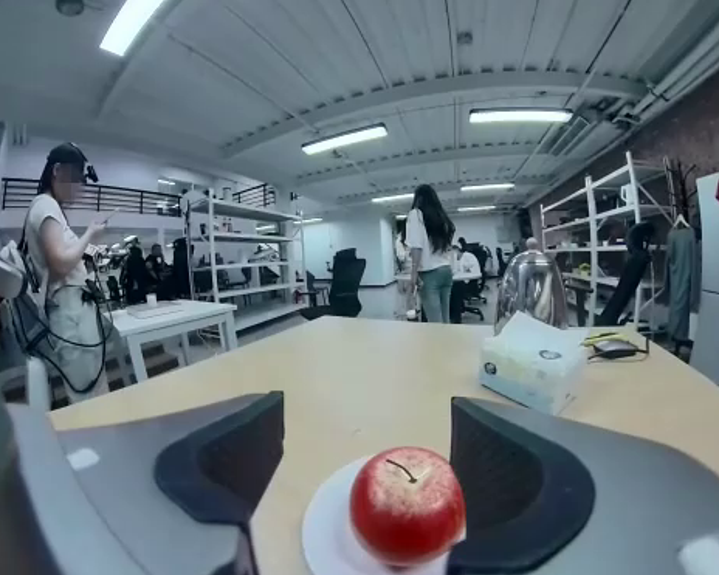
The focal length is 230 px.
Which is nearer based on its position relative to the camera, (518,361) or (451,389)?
(518,361)

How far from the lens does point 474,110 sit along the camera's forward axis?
198.7 centimetres

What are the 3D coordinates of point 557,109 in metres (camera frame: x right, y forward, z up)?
(2.096, 1.647, 1.906)

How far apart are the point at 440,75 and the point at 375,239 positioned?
3.468 m

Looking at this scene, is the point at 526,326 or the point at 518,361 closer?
the point at 518,361

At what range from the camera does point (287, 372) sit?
43.9 cm

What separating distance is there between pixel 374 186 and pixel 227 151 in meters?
3.029

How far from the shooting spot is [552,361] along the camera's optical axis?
227 mm

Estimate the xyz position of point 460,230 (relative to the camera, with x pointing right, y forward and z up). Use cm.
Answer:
(223.0, 481.2, 126.3)

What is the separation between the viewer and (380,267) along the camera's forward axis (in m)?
5.078

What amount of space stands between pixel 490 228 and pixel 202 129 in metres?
5.437

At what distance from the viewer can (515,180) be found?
423.4 centimetres

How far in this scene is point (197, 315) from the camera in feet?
3.307

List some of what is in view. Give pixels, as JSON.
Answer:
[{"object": "person", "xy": [65, 267]}, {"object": "red apple", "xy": [406, 504]}, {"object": "small white plate", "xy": [337, 563]}]

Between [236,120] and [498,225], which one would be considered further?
[498,225]

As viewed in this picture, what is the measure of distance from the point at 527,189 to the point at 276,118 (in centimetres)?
499.4

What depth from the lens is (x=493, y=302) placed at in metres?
4.009

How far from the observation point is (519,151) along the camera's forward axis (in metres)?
3.145
